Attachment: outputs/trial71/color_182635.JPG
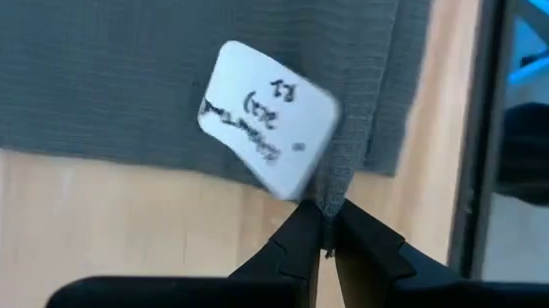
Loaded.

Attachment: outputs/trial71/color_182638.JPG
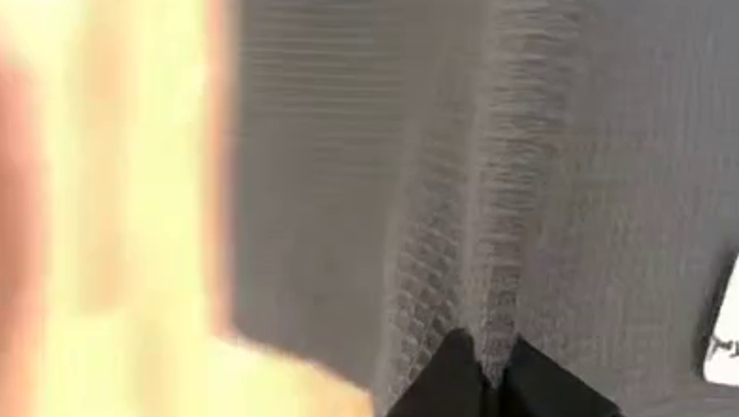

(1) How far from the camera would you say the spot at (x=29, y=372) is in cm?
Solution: about 27.1 cm
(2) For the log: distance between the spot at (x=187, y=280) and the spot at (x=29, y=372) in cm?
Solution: about 9.8 cm
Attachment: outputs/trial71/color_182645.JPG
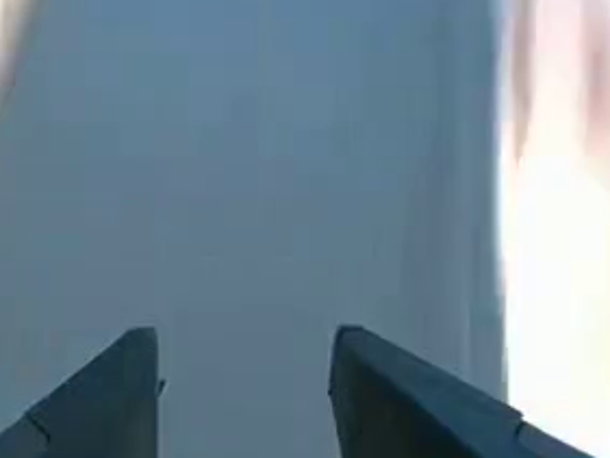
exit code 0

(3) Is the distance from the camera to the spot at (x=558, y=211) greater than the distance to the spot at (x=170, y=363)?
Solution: yes
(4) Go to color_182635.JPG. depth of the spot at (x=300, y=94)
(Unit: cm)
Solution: about 10.9 cm
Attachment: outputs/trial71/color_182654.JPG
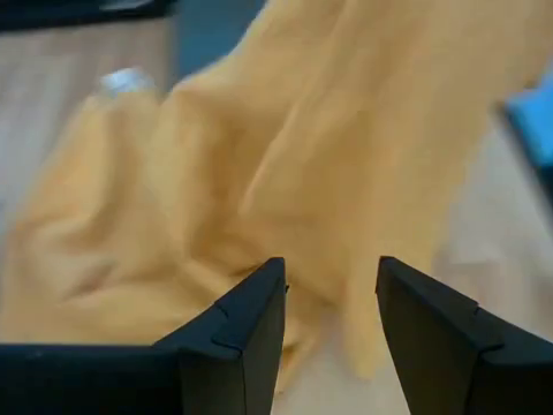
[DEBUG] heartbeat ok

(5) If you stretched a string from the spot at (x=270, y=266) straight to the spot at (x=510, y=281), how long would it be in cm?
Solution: about 28.3 cm
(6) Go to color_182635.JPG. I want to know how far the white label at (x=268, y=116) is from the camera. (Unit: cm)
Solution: about 11.1 cm
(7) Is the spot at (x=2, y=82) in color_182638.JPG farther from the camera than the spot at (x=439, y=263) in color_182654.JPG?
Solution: no
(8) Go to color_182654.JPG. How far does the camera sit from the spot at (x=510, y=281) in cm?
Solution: about 29.9 cm
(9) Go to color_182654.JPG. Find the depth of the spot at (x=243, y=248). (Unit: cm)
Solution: about 28.9 cm
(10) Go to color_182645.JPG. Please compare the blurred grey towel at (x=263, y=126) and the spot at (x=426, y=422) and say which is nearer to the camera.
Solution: the spot at (x=426, y=422)
